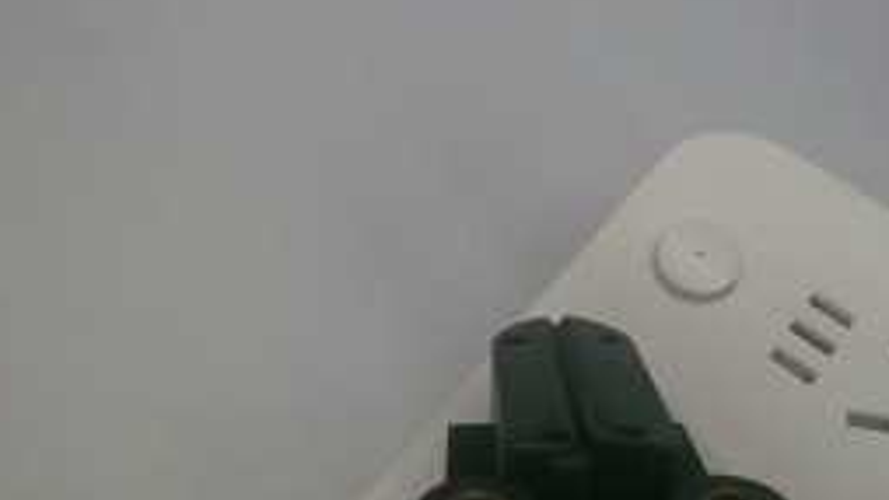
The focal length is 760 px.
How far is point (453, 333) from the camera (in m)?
0.16
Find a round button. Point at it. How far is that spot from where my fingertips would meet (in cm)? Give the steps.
Where the fingertips would meet: pixel (531, 379), depth ~ 11.2 cm
Round button: pixel (698, 260), depth ~ 12.7 cm
Ahead = object depth - fingertip depth = 12.7 - 11.2 = 1.5 cm
Right of the fingertips ~ 2.9 cm
Down from the fingertips ~ -1.9 cm
Distance = sqrt(ahead**2 + right**2 + down**2) = sqrt(1.5**2 + 2.9**2 + (-1.9)**2) = 3.8 cm
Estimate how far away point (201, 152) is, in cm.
17.6
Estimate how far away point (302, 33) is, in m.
0.19
